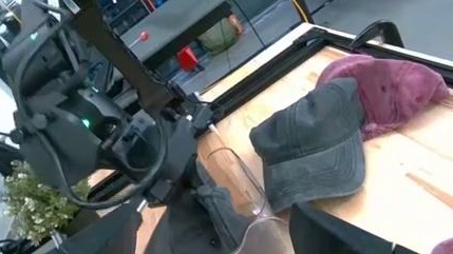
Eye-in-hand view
<question>If the maroon hat at <402, 84> were pushed directly away from the centre of the photo, which way would it move in the image, right or left?</question>
<answer>Right.</answer>
<question>Using top-left origin pixel coordinates, which of the dark grey hat at <305, 140> or the maroon hat at <402, 84> has the minimum vertical coordinate?</question>
<answer>The maroon hat.</answer>
<question>With the camera turned upside down around its lens axis, which side of the maroon hat at <402, 84> would the dark grey hat at <305, 140> be on, right or left?</question>
<answer>Right.</answer>
